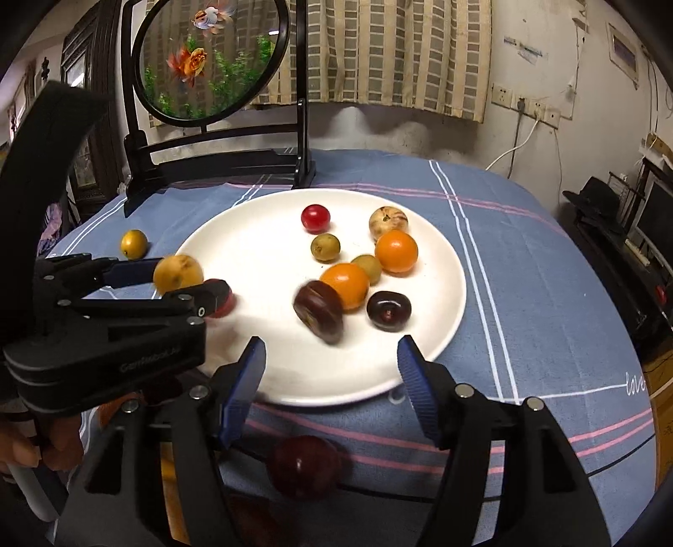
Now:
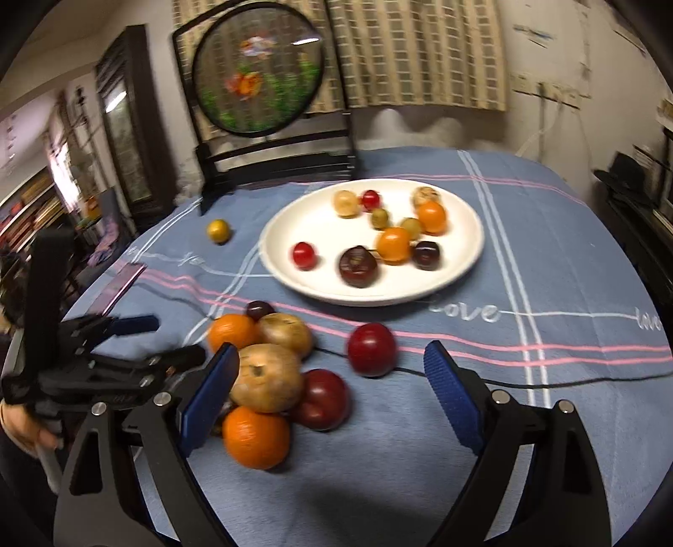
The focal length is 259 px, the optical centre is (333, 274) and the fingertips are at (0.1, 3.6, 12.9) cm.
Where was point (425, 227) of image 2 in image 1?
[387, 266]
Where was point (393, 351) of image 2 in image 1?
[337, 467]
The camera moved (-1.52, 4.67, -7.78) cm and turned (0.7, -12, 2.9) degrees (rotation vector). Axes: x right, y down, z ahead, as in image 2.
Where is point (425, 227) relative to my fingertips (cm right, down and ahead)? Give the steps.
Same point in image 1: (387, 266)
Lens distortion: too large to triangulate
Depth by eye ≈ 28.8 cm
Right of the camera ≈ 10.8 cm
Down from the camera ≈ -5.6 cm
From the fingertips = (right, down, depth) - fingertips = (10.8, -5.6, 28.8) - (0.1, 3.6, 12.9) = (10.7, -9.2, 15.9) cm
Would closing now pinch that exact spot? no
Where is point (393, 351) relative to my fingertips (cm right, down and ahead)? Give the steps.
Same point in image 1: (337, 467)
Lens distortion: too large to triangulate
Depth by eye ≈ 17.1 cm
Right of the camera ≈ 4.2 cm
Down from the camera ≈ 5.3 cm
From the fingertips = (right, down, depth) - fingertips = (4.2, 5.3, 17.1) - (0.1, 3.6, 12.9) = (4.1, 1.7, 4.2) cm
Would closing now pinch that exact spot? no
